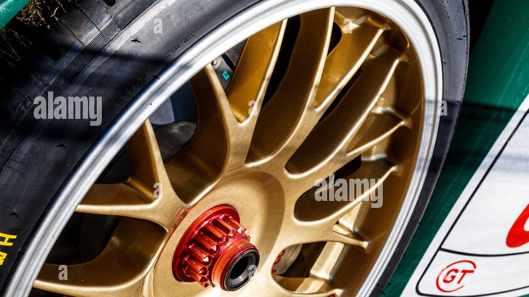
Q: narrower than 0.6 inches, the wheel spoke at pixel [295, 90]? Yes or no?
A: No.
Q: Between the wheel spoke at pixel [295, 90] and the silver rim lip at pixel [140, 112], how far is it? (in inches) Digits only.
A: 7.6
